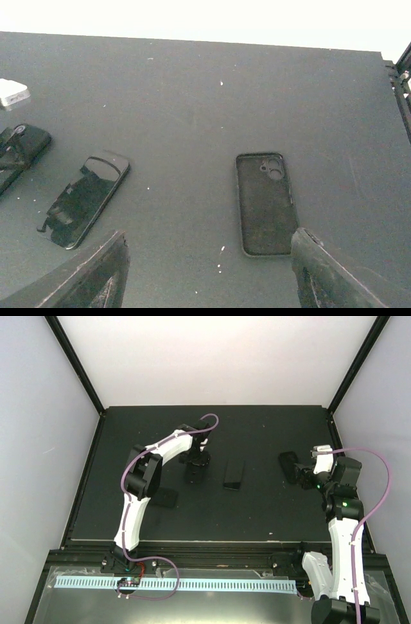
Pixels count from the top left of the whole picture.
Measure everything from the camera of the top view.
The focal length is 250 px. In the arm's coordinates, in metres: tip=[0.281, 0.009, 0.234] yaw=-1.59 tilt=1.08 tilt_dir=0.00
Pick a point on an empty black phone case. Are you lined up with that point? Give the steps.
Empty black phone case: pixel (264, 204)
Where the gripper would land if lowered vertically: (216, 302)
Offset right in the picture ≈ 0.068 m
Offset up in the picture ≈ 0.115 m
Picture right, in the arm's axes = (cos(yaw), sin(yaw)) = (cos(-1.59), sin(-1.59)) = (-0.019, -1.000)
Picture up, in the arm's axes = (-sin(yaw), cos(yaw)) = (1.000, -0.019)
Move = offset right × picture right + offset up × picture up = 0.068 × (-0.019, -1.000) + 0.115 × (1.000, -0.019) = (0.114, -0.070) m
New position = tip + move = (0.281, 0.009) + (0.114, -0.070) = (0.395, -0.061) m
Length of the move = √(0.114² + (-0.070)²) = 0.134 m
Lined up (within 0.02 m)? 0.134 ≥ 0.02, so no
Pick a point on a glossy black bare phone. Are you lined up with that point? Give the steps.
Glossy black bare phone: pixel (83, 200)
Where the gripper would land if lowered vertically: (216, 302)
Offset right in the picture ≈ -0.189 m
Offset up in the picture ≈ 0.127 m
Picture right, in the arm's axes = (cos(yaw), sin(yaw)) = (cos(-1.59), sin(-1.59)) = (-0.019, -1.000)
Picture up, in the arm's axes = (-sin(yaw), cos(yaw)) = (1.000, -0.019)
Move = offset right × picture right + offset up × picture up = -0.189 × (-0.019, -1.000) + 0.127 × (1.000, -0.019) = (0.131, 0.187) m
New position = tip + move = (0.281, 0.009) + (0.131, 0.187) = (0.412, 0.196) m
Length of the move = √(0.131² + 0.187²) = 0.228 m
Lined up (within 0.02 m)? 0.228 ≥ 0.02, so no
